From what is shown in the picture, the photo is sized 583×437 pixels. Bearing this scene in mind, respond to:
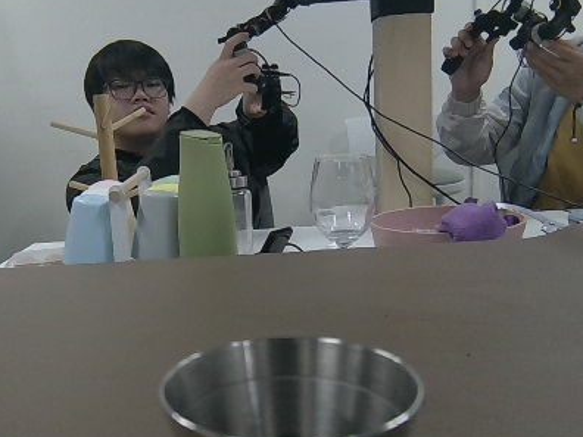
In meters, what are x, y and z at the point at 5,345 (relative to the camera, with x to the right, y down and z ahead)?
(-0.213, 0.094, 0.489)

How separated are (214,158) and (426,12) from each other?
683mm

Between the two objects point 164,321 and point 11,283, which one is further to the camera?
point 11,283

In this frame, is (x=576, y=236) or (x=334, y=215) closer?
(x=576, y=236)

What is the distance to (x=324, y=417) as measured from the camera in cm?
14.5

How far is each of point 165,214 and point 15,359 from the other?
375 mm

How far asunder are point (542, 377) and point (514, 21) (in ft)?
3.549

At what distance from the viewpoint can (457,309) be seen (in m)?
0.528

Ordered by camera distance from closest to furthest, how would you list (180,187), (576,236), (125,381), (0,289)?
1. (125,381)
2. (0,289)
3. (576,236)
4. (180,187)

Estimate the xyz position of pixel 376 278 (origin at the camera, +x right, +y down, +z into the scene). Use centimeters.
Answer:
(7.6, 5.4, 62.1)

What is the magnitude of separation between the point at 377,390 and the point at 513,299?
0.437 m

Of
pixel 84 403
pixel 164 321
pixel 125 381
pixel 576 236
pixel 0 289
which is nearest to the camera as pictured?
pixel 84 403

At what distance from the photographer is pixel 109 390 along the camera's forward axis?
0.403 metres

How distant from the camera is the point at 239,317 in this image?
53.5 cm

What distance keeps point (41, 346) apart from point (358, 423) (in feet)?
1.303

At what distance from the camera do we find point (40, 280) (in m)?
0.670

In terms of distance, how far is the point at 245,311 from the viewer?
547 millimetres

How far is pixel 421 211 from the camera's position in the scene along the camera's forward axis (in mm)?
1009

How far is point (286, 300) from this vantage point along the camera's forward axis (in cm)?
56.9

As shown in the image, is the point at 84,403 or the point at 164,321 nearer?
the point at 84,403

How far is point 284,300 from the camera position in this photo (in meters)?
0.569

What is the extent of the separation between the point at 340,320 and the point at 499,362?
0.129 meters

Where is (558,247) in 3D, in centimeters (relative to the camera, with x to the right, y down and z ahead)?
(26.3, 3.0, 70.2)
